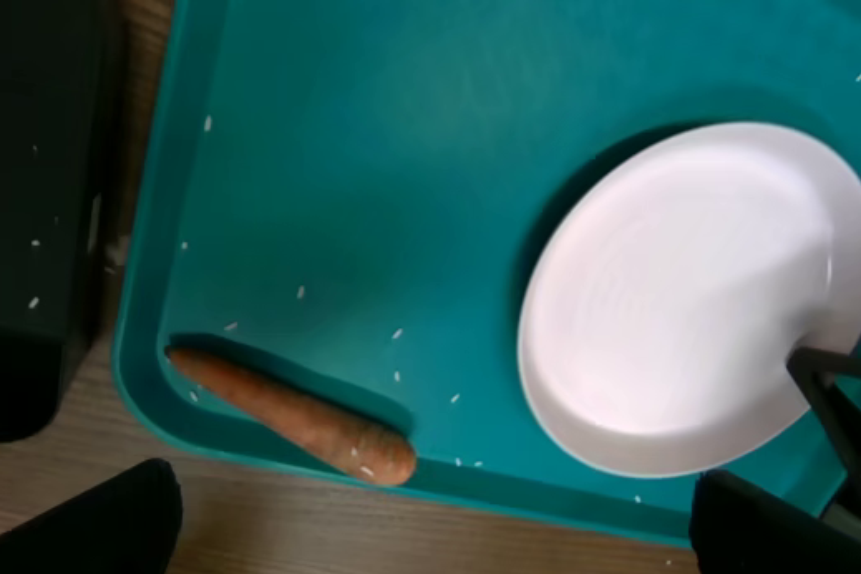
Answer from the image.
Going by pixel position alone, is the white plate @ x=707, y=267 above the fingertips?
yes
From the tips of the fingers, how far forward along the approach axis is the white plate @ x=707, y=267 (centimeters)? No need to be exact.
18 cm
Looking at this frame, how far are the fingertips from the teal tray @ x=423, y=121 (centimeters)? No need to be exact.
17 cm
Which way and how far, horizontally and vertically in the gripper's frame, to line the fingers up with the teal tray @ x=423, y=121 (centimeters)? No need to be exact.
1 cm left, then 4 cm up
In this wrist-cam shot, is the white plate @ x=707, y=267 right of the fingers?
yes
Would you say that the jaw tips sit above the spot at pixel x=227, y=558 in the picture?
yes
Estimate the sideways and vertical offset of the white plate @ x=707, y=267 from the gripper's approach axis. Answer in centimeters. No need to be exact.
14 cm right, then 3 cm down
